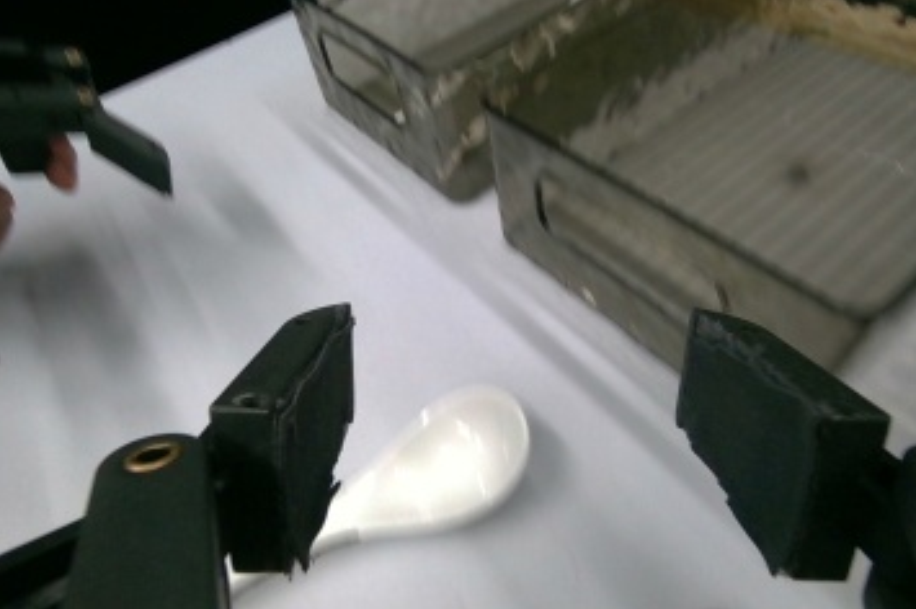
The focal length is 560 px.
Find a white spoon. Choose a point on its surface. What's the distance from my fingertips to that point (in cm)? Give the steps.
Where the fingertips would meet: at (505, 345), depth ≈ 11.2 cm
White spoon: at (445, 476), depth ≈ 20.4 cm
Ahead = object depth − fingertip depth = 20.4 − 11.2 = 9.2 cm
Right of the fingertips ≈ -1.4 cm
Down from the fingertips ≈ 5.4 cm
Distance = √(ahead² + right² + down²) = √(9.2² + (-1.4)² + 5.4²) = 10.8 cm
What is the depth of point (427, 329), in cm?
24.8
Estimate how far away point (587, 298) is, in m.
0.236
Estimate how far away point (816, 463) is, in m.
0.068
